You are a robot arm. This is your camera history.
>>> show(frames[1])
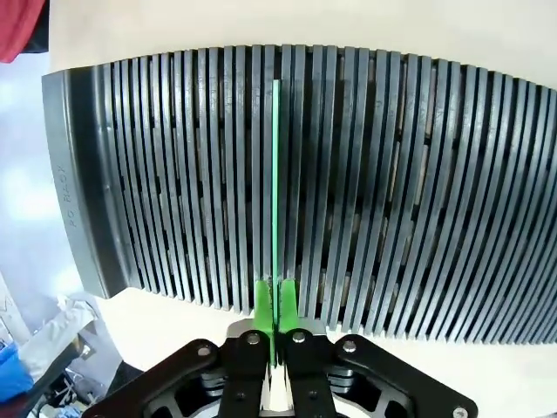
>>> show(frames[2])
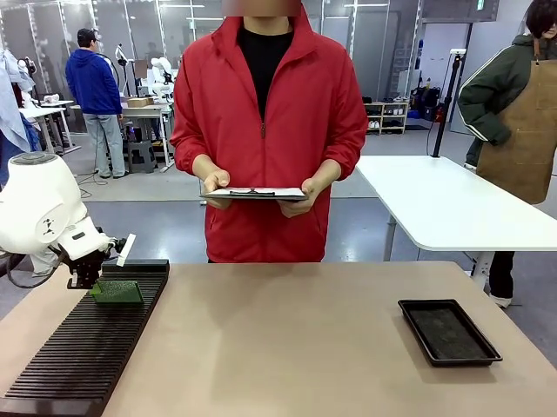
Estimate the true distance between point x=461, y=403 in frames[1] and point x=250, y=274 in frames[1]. around 15.5 cm
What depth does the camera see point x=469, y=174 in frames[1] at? around 14.6 cm
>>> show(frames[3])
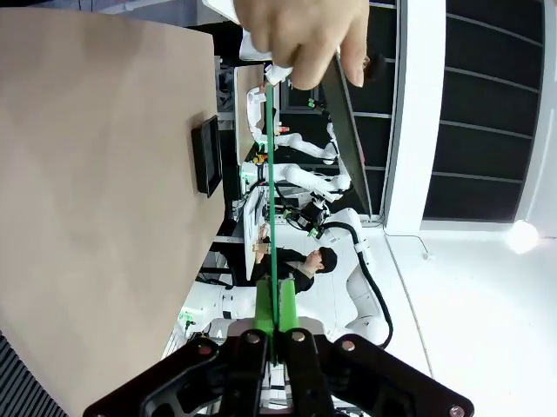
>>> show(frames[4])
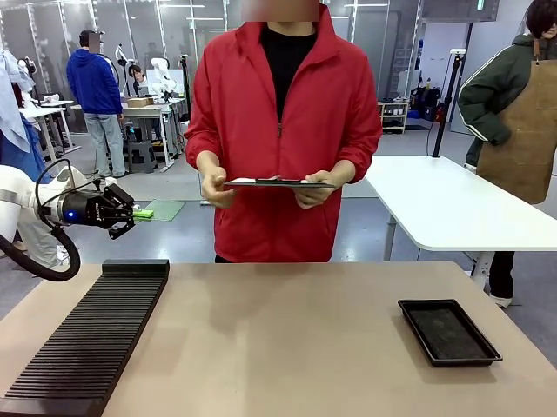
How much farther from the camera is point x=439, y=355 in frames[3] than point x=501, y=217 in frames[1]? 271.4 cm
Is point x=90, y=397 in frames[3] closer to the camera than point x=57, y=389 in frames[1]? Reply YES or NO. YES
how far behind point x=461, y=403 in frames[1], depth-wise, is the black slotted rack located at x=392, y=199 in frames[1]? around 9.4 cm
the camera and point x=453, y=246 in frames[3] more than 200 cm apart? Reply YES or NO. YES
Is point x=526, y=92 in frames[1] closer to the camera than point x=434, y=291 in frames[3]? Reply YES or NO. YES
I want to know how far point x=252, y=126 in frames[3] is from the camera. around 214.8 cm
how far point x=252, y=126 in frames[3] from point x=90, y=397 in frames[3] around 202.8 cm
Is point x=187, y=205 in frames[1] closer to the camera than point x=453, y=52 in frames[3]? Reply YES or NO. YES
